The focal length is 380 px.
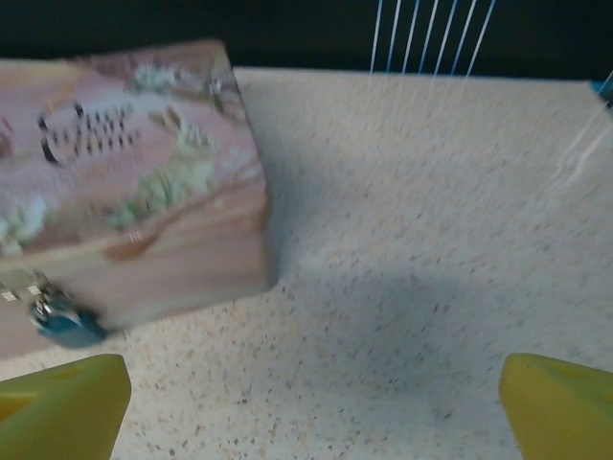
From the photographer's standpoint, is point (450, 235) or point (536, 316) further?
point (450, 235)

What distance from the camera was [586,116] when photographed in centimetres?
36.7

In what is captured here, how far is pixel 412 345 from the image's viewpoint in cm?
22.7

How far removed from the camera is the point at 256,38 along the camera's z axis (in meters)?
0.422

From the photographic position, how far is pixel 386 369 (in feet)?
0.717

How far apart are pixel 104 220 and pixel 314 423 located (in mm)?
149

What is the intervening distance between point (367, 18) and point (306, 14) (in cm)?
6.5

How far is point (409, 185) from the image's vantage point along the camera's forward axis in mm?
309

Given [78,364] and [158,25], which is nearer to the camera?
[78,364]

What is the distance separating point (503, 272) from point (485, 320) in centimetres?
4.2

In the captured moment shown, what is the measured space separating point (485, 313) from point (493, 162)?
15.1 cm

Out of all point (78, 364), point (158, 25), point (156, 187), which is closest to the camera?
point (78, 364)

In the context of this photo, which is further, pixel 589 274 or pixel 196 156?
pixel 589 274

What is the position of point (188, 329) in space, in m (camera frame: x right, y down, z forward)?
(-0.075, 0.060, 0.234)

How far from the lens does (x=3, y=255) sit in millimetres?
165

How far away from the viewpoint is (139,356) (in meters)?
0.224

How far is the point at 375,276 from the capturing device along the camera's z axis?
0.257 metres

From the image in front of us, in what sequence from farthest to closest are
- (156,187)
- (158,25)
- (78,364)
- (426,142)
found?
(158,25), (426,142), (156,187), (78,364)

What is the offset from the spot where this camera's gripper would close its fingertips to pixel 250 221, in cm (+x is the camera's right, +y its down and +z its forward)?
(-2.9, -4.0, 9.1)

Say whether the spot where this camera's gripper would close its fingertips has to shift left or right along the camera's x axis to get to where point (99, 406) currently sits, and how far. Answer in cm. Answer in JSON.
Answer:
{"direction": "left", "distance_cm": 4.8}

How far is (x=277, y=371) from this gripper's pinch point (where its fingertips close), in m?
0.134

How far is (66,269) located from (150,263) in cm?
3.6

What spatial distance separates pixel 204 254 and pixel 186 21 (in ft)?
1.118

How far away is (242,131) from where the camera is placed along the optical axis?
21.4 centimetres

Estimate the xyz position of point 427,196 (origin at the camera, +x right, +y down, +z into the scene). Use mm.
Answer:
(96, -30, 302)

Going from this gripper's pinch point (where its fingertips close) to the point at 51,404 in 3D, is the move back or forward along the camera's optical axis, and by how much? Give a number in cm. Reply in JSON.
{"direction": "back", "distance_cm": 2.5}

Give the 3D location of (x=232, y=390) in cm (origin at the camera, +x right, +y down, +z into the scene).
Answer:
(-4.3, 8.9, 21.2)
